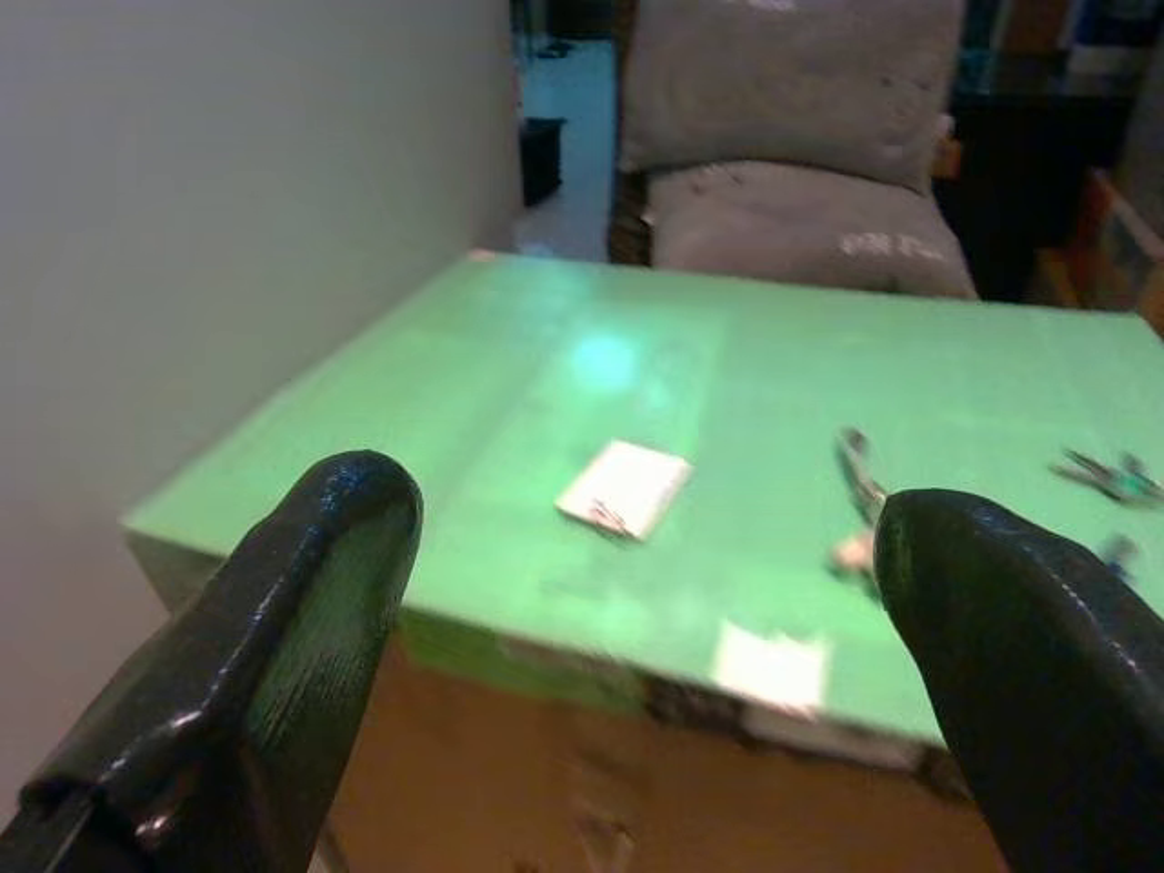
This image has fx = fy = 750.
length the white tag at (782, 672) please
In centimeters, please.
4.7 cm or so.

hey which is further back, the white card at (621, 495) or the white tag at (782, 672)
The white card, by depth.

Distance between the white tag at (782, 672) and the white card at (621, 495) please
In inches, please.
Around 5.4 in, point to point.

